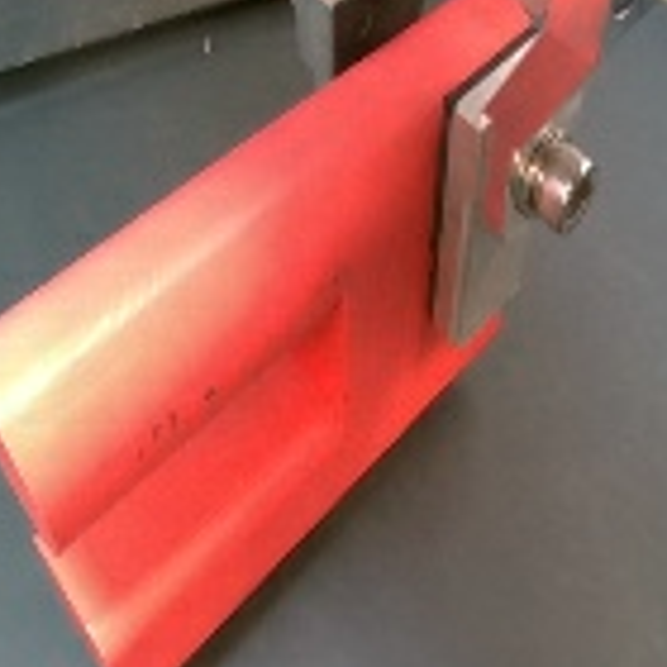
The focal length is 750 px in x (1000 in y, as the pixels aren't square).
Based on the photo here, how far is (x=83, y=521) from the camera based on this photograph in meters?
0.108

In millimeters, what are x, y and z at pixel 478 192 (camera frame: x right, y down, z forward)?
(27, -19, 136)

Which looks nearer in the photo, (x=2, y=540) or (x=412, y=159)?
(x=412, y=159)

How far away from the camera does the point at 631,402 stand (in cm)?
18.0

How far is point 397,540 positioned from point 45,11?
0.517ft

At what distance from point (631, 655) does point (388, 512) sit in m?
0.056

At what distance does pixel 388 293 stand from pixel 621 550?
0.069 metres

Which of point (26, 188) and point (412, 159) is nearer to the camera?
point (412, 159)

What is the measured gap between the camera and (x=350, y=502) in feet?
0.542

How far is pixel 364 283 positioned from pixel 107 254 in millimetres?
47

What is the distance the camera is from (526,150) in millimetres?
131

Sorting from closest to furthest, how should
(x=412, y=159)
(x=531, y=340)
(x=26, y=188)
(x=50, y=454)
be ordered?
(x=50, y=454) < (x=412, y=159) < (x=531, y=340) < (x=26, y=188)

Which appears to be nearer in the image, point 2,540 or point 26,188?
point 2,540

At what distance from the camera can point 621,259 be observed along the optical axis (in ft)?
0.667

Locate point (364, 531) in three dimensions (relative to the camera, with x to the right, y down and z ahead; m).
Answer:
(0.007, 0.033, 0.162)

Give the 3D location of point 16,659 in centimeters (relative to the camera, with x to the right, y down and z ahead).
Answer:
(-6.3, 4.9, 14.7)

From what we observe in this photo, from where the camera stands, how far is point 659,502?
166 mm

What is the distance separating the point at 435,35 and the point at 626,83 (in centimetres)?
12.3

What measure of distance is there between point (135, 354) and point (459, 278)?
0.070 meters

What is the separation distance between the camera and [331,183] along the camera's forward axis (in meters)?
0.127

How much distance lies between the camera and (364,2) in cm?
14.8

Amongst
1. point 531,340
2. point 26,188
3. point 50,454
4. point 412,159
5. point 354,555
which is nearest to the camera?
point 50,454

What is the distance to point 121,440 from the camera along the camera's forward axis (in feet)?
0.354
